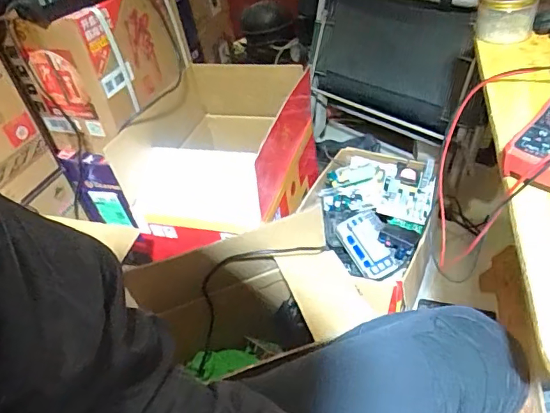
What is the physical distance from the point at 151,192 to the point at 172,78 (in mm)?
266

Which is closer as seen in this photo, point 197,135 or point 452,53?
point 452,53

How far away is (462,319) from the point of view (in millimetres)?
431

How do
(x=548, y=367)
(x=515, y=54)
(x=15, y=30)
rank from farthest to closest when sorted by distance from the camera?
(x=15, y=30), (x=515, y=54), (x=548, y=367)

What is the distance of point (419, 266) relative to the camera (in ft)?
3.196

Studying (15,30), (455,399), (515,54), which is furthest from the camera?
(15,30)

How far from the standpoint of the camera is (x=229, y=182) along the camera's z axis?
0.909 metres

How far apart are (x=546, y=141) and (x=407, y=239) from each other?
0.470 m

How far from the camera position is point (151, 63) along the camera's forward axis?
1009mm

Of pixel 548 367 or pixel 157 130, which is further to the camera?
pixel 157 130

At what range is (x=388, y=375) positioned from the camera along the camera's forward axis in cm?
40.8

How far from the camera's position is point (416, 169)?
102.0 centimetres

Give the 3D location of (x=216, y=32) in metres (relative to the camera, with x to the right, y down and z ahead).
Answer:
(-0.200, -0.599, 1.653)

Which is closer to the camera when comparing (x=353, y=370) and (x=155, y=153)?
(x=353, y=370)

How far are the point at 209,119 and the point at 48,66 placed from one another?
0.388 m

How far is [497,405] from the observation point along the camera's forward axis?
0.390 m

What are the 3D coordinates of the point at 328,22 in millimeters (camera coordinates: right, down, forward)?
(140, -480, 1232)

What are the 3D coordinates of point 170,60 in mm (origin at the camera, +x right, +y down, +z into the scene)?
(-221, -312, 1034)

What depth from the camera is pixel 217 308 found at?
78.2 cm

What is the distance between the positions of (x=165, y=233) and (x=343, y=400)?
2.076 feet

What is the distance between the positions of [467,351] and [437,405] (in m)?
0.055

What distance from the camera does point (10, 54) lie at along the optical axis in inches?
36.29

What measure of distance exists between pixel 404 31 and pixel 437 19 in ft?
0.303
